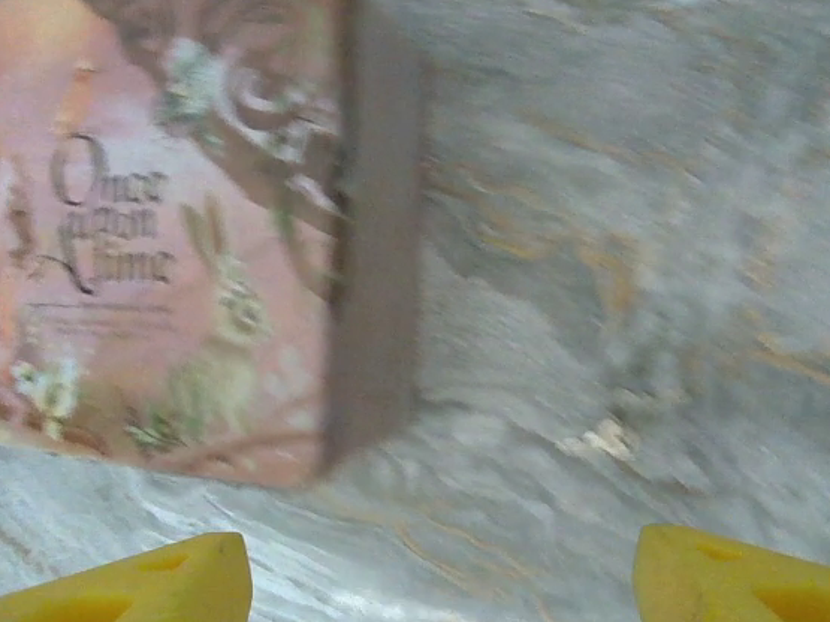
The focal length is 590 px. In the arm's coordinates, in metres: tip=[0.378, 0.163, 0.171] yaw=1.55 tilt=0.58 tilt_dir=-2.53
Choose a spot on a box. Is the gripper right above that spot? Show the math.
Box: at (189, 148)
Spot straight below the gripper: (578, 425)
Offset right in the image ≈ -0.115 m
Offset up in the image ≈ 0.103 m
Image right, in the arm's axes = (cos(yaw), sin(yaw)) = (cos(1.55), sin(1.55)) = (0.021, 1.000)
Image up, in the arm's axes = (-sin(yaw), cos(yaw)) = (-1.000, 0.021)
Move = offset right × image right + offset up × image up = -0.115 × (0.021, 1.000) + 0.103 × (-1.000, 0.021) = (-0.105, -0.113) m
Goal = tip + move = (0.378, 0.163) + (-0.105, -0.113) = (0.273, 0.050) m
Distance to move = √((-0.105)² + (-0.113)²) = 0.154 m
Lined up (within 0.02 m)? 0.154 ≥ 0.02, so no
